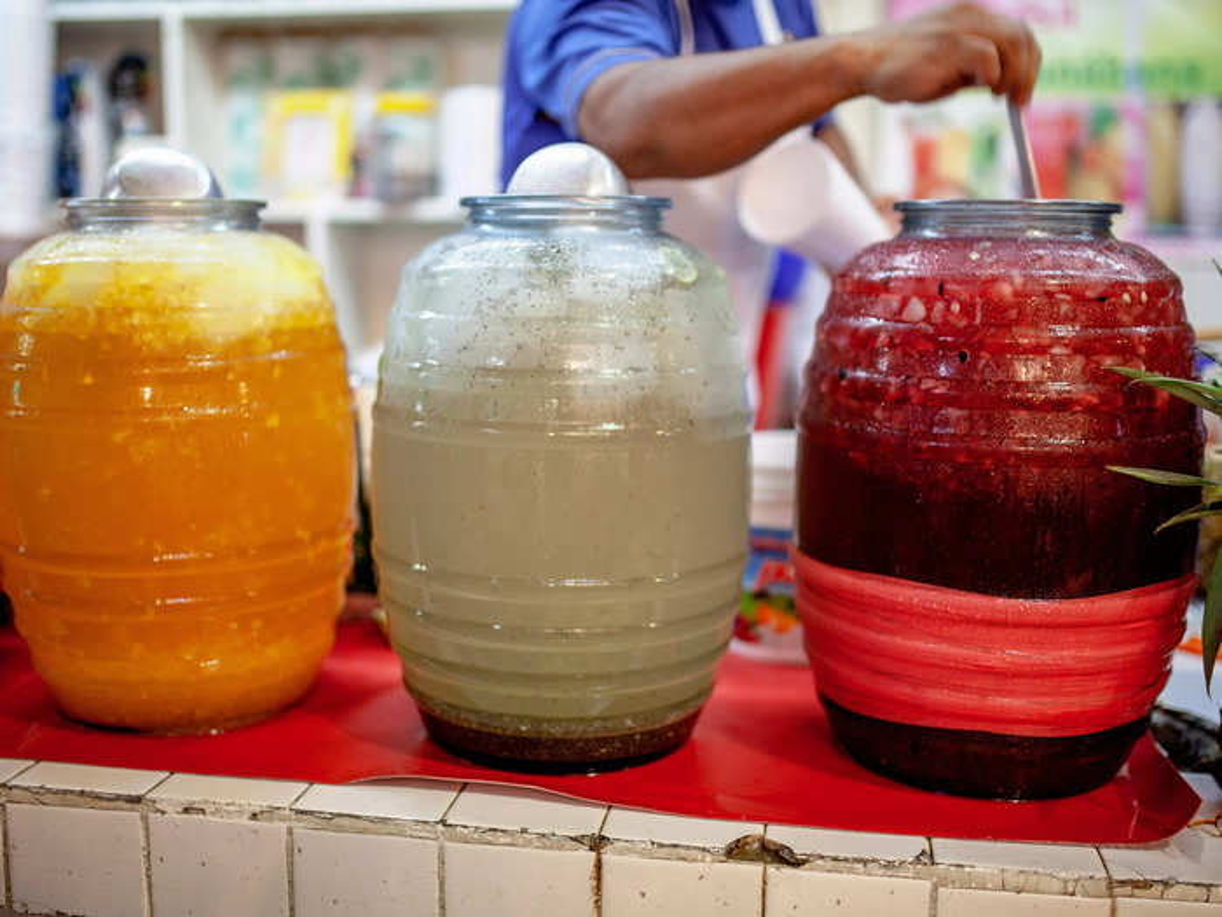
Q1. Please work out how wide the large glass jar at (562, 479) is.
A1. 28 cm

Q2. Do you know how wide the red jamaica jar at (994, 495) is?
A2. 29 cm

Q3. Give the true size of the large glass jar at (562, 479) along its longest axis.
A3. 42 cm

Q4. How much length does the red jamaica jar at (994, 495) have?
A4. 44 cm

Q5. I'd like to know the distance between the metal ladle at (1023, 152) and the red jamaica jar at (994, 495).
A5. 33 cm

